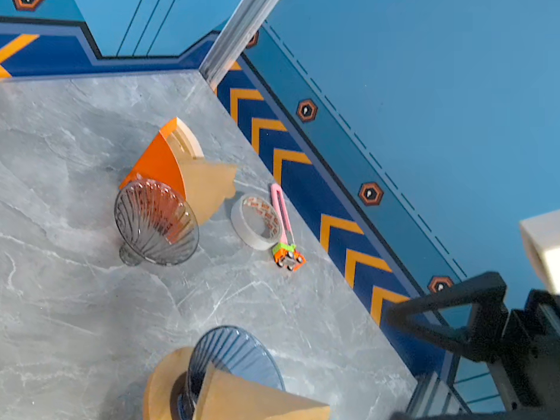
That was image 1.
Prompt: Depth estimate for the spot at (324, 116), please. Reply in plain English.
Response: The spot at (324, 116) is at a depth of 82.0 cm.

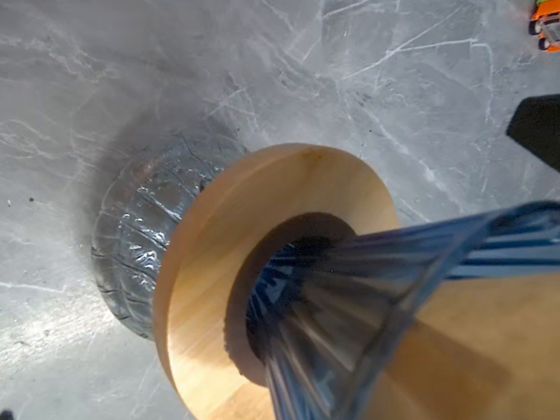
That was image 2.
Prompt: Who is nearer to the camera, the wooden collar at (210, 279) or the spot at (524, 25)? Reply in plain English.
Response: For the wooden collar at (210, 279) versus the spot at (524, 25), closer to the camera is the wooden collar at (210, 279).

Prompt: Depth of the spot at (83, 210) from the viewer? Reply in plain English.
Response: Measured from the camera, the spot at (83, 210) is 18.9 cm away.

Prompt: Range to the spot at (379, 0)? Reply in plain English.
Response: The spot at (379, 0) lies at roughly 28.0 cm from the camera.

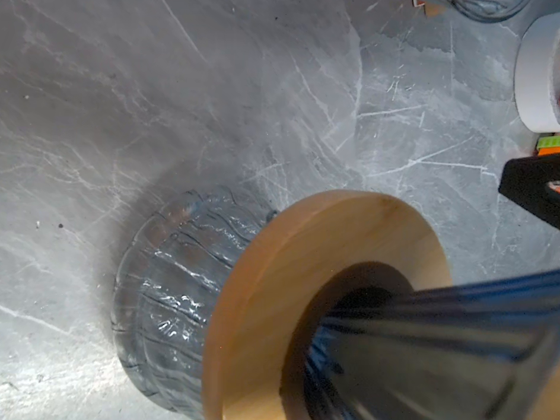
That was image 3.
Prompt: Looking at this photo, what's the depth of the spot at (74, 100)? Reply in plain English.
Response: Along the camera's viewing axis, the spot at (74, 100) is 16.6 cm out.

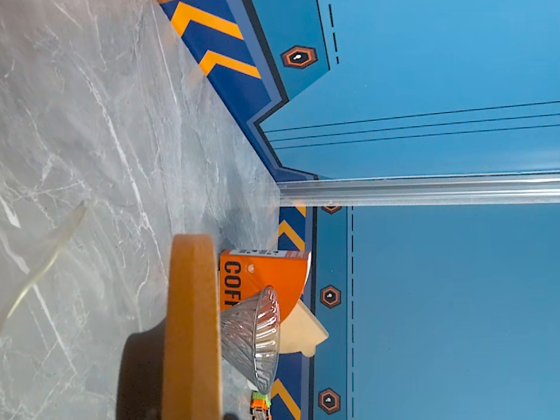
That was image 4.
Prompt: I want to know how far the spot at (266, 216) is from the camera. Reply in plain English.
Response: Measured from the camera, the spot at (266, 216) is 78.2 cm away.

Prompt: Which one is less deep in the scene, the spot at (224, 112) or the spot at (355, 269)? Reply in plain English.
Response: Of the spot at (224, 112) and the spot at (355, 269), nearest the camera position is the spot at (224, 112).

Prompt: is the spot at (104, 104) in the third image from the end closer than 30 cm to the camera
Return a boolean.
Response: True

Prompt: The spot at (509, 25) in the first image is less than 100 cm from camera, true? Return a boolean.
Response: True

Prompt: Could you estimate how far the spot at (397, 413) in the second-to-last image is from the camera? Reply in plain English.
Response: The photo places the spot at (397, 413) in the second-to-last image at a depth of 8.8 cm.

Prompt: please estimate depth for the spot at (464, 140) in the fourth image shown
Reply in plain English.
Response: The spot at (464, 140) in the fourth image shown lies at roughly 75.0 cm from the camera.

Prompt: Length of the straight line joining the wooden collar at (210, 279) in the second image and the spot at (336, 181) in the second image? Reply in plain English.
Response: The distance from the wooden collar at (210, 279) in the second image to the spot at (336, 181) in the second image is 5.3 cm.

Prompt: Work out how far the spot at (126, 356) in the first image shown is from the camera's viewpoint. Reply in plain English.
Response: The spot at (126, 356) in the first image shown has a depth from the camera of 42.4 cm.

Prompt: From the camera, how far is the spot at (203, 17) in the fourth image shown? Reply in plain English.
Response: The depth of the spot at (203, 17) in the fourth image shown is 44.4 cm.

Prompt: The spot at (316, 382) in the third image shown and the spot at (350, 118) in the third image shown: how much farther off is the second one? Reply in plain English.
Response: The additional distance from the camera to the spot at (350, 118) in the third image shown, beyond the spot at (316, 382) in the third image shown, is 15.5 cm.

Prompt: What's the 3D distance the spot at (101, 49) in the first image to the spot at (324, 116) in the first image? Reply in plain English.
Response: In the real scene, the spot at (101, 49) in the first image and the spot at (324, 116) in the first image are separated by 43.5 cm, point to point.

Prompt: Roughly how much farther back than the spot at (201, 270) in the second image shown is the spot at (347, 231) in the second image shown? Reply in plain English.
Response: Depth-wise, the spot at (347, 231) in the second image shown exceeds the spot at (201, 270) in the second image shown by 3.4 cm.

